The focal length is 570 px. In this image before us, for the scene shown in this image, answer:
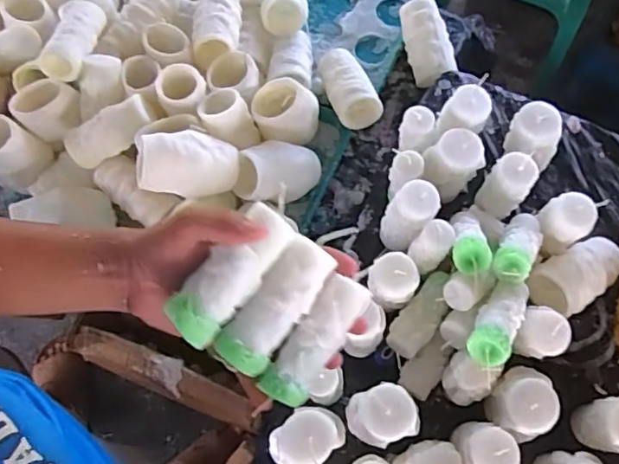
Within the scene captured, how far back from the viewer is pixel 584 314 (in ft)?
2.090

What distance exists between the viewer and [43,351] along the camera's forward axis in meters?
1.388

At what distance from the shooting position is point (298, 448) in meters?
0.547

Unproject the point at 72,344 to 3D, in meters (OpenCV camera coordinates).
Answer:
(-0.491, 0.233, 1.205)

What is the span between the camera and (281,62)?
2.531ft

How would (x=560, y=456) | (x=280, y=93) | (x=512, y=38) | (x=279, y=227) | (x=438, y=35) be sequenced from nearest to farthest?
(x=279, y=227)
(x=560, y=456)
(x=280, y=93)
(x=438, y=35)
(x=512, y=38)

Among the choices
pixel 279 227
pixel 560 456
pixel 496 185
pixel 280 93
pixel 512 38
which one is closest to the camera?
pixel 279 227

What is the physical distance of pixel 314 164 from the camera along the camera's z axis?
0.758 meters

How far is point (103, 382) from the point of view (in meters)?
1.347

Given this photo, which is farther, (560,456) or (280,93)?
(280,93)

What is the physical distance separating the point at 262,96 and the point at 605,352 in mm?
505

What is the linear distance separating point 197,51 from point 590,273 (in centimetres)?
56.6

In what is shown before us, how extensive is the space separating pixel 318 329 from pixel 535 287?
35.8cm

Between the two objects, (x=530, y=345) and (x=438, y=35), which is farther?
(x=438, y=35)

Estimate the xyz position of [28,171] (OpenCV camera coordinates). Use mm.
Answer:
(-369, -79, 767)

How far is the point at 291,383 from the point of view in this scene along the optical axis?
1.365ft

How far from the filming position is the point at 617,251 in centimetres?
65.5

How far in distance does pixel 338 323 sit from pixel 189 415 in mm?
1049

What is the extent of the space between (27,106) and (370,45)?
487 millimetres

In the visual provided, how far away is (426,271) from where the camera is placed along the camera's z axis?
64.7 centimetres

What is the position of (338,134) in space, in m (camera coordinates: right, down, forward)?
(0.041, -0.140, 0.812)

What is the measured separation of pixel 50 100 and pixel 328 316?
1.737 feet

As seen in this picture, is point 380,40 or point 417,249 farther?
point 380,40
